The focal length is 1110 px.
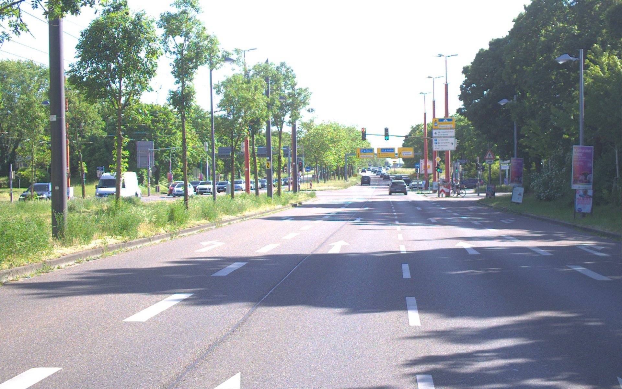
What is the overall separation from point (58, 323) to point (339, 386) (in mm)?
4402

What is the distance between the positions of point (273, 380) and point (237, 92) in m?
39.4

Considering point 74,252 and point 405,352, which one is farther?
point 74,252

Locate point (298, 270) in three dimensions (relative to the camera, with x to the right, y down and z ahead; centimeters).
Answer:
(-18, 132, 1850)

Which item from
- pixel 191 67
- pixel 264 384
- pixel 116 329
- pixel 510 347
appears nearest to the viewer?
pixel 264 384

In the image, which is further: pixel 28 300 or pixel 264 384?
pixel 28 300

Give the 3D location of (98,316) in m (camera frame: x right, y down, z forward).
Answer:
(-2.29, 1.37, 12.11)

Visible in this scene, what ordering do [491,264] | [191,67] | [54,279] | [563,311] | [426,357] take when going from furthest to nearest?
[191,67]
[491,264]
[54,279]
[563,311]
[426,357]

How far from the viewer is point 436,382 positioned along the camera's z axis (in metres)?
8.33

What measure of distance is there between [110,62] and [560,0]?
107ft

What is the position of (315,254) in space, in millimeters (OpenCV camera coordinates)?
(137, 1276, 22388)

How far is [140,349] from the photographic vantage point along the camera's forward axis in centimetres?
993

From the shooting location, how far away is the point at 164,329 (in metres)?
11.2

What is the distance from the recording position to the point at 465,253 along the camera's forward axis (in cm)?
2287

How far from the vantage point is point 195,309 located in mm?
12980

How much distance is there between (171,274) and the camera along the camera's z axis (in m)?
17.4

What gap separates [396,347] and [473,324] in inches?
76.6

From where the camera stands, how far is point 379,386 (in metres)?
8.18

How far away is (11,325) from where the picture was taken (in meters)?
11.3

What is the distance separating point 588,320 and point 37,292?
714 cm

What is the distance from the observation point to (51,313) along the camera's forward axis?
1231 cm

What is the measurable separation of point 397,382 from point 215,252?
14.4 metres

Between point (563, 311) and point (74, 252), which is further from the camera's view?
point (74, 252)
